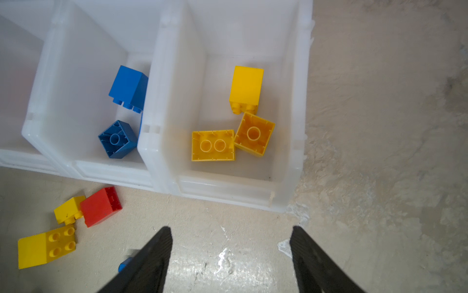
**If grasping right here misses the blue brick at (x=127, y=92), was the gripper too far to the left or right in the camera view?**
right

**In a NumPy image array indexed as img[row, col] with row 0 at the top, is the row index of the yellow lego at (x=247, y=78) larger than that of the red lego at (x=101, y=204)?**
no

**Measuring how far the blue brick at (x=127, y=92) is from the yellow lego at (x=247, y=78), with the tape's end hooked on the yellow lego at (x=247, y=78), which way does the tape run across the photo: right or left?**
left

**To slide the red lego at (x=101, y=204) to the nearest side edge of the photo, which way should it move, right or left?**
left

**Would pushing the red lego at (x=101, y=204) away from the yellow lego at (x=247, y=78) send it rightward in this image?**
no

